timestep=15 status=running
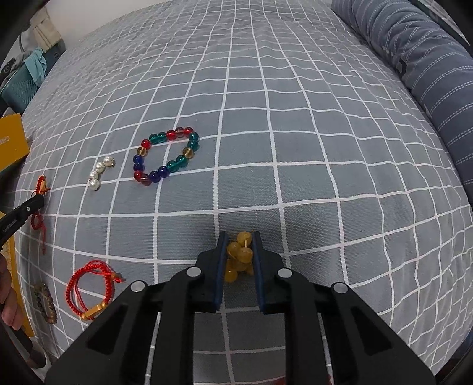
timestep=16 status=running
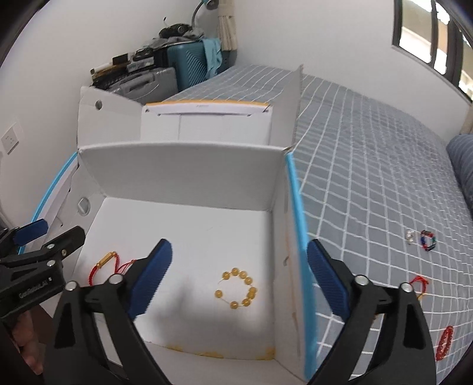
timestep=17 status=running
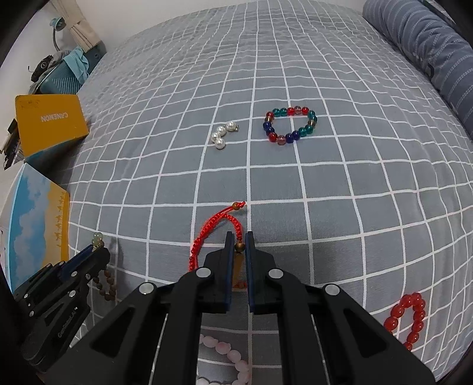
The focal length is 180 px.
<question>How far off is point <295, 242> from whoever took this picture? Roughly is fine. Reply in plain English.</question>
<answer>I'd estimate 14 centimetres.</answer>
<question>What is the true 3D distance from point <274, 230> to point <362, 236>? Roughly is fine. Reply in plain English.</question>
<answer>~8 centimetres</answer>
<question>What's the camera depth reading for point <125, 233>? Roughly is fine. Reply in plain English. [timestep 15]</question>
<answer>It's about 13 centimetres away.</answer>
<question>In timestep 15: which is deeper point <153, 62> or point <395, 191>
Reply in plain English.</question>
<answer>Point <153, 62> is deeper.</answer>
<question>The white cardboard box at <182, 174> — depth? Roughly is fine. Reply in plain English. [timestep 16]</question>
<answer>Roughly 24 centimetres.</answer>
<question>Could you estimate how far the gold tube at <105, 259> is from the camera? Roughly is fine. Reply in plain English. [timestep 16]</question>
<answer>21 centimetres.</answer>
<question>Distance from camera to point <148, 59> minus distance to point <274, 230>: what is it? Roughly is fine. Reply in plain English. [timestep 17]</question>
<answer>Point <148, 59> sits 31 centimetres further back.</answer>
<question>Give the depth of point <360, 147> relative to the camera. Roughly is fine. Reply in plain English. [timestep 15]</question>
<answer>I'd say 16 centimetres.</answer>
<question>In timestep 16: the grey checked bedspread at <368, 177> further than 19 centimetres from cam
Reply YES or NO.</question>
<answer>YES.</answer>
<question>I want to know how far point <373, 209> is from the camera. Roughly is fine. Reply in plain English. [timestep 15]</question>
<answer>I'd estimate 13 centimetres.</answer>
